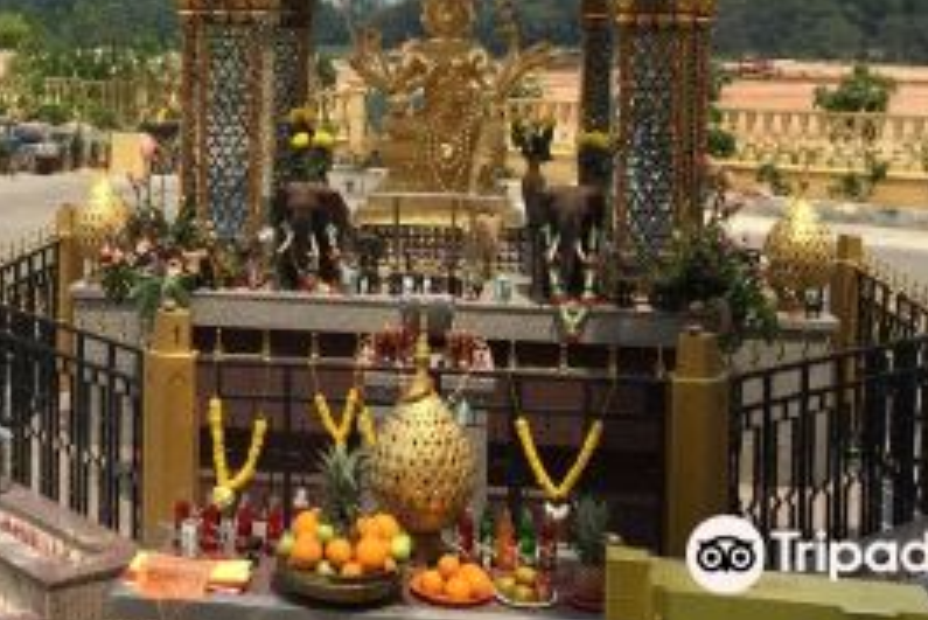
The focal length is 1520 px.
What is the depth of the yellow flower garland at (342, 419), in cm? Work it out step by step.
Endpoints: (348, 389), (347, 448)
Physical size ≈ 29.2 cm
Apparent size = √((348 - 347)² + (448 - 389)²) = 59 px
Depth = focal length × physical size / apparent size = 1520 × 29.2 / 59 = 752.3 cm
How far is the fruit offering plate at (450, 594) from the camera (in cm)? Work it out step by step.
Endpoints: (409, 593), (493, 593)
Physical size ≈ 36.5 cm
Apparent size = 493 - 409 = 84 px
Depth = focal length × physical size / apparent size = 1520 × 36.5 / 84 = 660.5 cm
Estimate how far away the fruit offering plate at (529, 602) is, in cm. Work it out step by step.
Endpoints: (496, 600), (555, 604)
Physical size ≈ 26.1 cm
Apparent size = √((555 - 496)² + (604 - 600)²) = 59 px
Depth = focal length × physical size / apparent size = 1520 × 26.1 / 59 = 672.4 cm
